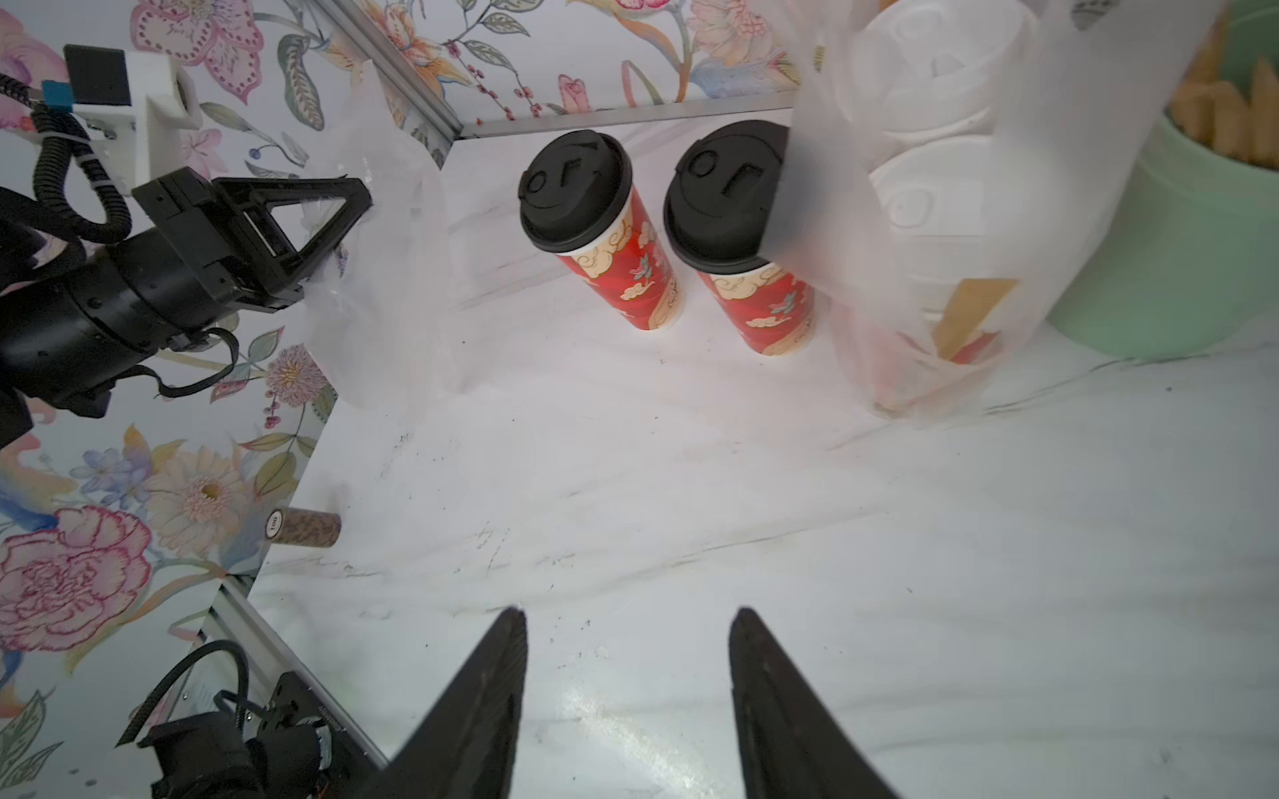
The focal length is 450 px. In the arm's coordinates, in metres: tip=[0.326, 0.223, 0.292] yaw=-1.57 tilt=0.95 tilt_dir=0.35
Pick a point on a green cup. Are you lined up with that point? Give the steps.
Green cup: at (1143, 292)
Going straight down, the gripper lands at: (788, 605)
Gap right in the picture ≈ 0.208 m
Gap up in the picture ≈ 0.148 m
Picture right, in the arm's axes = (cos(yaw), sin(yaw)) = (cos(-1.57), sin(-1.57)) = (0.001, -1.000)
Picture up, in the arm's axes = (-sin(yaw), cos(yaw)) = (1.000, 0.001)
Move = gap right × picture right + gap up × picture up = 0.208 × (0.001, -1.000) + 0.148 × (1.000, 0.001) = (0.148, -0.208) m
New position = tip + move = (0.326, 0.223) + (0.148, -0.208) = (0.474, 0.015) m
Length of the move = √(0.148² + (-0.208)²) = 0.255 m
Lined up (within 0.02 m)? 0.255 ≥ 0.02, so no
